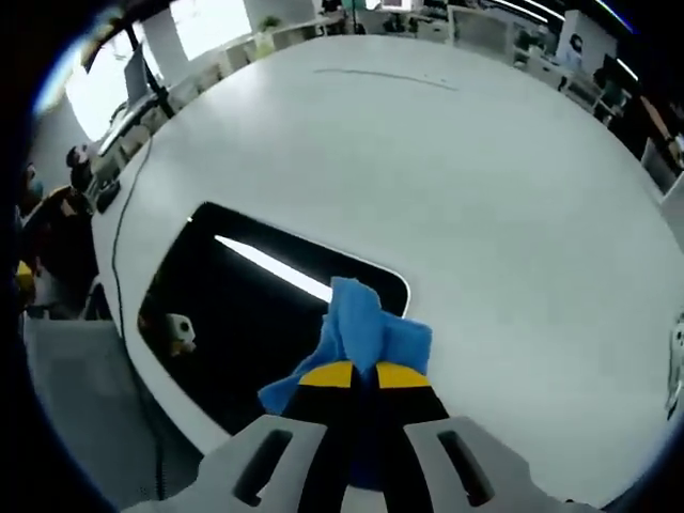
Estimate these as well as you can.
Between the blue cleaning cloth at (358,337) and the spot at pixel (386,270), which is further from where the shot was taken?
spot at pixel (386,270)
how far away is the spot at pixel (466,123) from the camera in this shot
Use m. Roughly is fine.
0.23
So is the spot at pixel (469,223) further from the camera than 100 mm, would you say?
yes
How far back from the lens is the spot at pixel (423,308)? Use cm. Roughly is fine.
14
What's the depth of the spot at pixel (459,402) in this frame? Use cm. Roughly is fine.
11
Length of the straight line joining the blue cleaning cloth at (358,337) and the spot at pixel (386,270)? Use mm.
55
